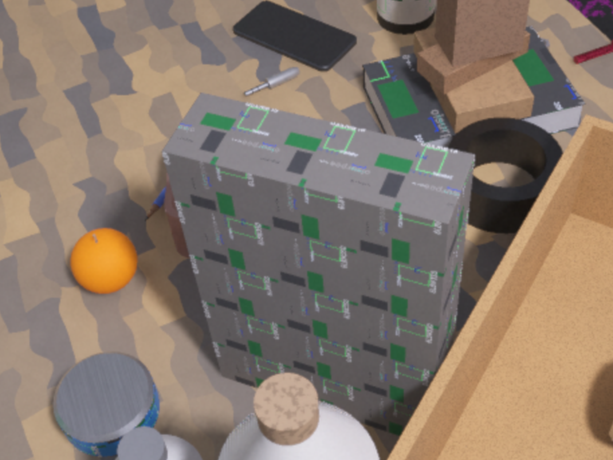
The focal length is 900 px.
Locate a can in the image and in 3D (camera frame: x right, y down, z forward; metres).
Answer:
(105, 401), at (-0.166, 0.142, 0.740)

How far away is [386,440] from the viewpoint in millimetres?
742

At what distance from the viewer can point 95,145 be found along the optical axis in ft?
3.216

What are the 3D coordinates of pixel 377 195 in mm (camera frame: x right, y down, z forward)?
(42, -20, 533)

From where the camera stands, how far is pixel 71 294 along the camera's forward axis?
0.855 m

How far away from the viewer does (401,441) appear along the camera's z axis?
61.1 cm

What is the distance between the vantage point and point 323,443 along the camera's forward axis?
0.439 meters

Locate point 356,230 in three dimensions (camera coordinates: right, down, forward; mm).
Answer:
(30, 0, 553)

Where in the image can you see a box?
[482,15]

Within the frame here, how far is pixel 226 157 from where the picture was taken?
0.560 m

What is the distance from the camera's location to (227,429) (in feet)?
2.480

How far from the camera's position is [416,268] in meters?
0.560
